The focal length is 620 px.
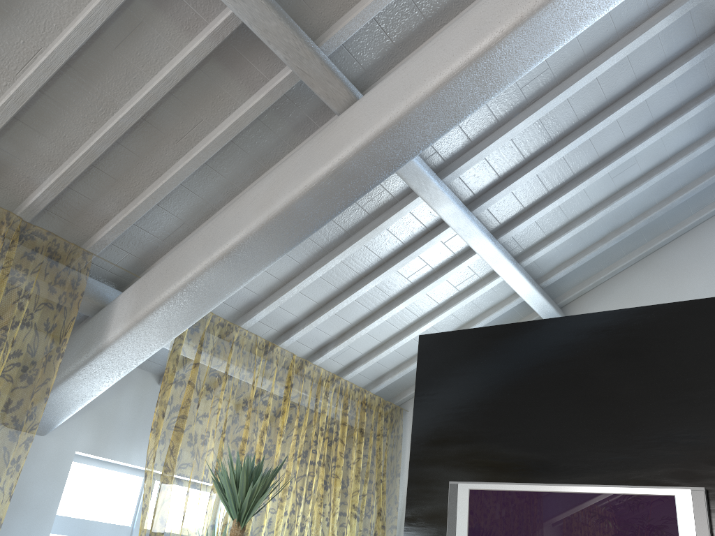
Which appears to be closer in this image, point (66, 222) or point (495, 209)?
point (66, 222)

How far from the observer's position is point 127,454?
14.9ft

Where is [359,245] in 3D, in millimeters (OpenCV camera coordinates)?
(12, -156, 4270)

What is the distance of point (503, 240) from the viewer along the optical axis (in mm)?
4642

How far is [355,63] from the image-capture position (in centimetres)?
331

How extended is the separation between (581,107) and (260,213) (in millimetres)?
2207

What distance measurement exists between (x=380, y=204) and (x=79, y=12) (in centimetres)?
208

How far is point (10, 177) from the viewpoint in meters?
3.28

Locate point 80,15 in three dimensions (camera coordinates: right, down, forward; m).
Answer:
(-1.23, -1.13, 2.75)

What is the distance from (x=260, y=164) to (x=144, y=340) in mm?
1242

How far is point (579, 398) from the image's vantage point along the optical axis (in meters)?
3.46

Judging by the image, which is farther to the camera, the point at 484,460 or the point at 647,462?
the point at 484,460

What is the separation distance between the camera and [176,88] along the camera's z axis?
3157mm

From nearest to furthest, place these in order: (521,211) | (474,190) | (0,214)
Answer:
(474,190) → (521,211) → (0,214)

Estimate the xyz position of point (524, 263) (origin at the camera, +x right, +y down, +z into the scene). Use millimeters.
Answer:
(1324, -36, 4923)

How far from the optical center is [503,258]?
4.48 m

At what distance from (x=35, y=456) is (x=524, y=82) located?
3.88 metres

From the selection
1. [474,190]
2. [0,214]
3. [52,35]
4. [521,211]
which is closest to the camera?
[52,35]

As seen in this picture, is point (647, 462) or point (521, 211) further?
point (521, 211)

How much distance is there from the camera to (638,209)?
490 cm

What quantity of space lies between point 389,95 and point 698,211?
3429 millimetres

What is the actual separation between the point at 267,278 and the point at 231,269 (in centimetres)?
99

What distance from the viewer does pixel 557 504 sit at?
10.6ft
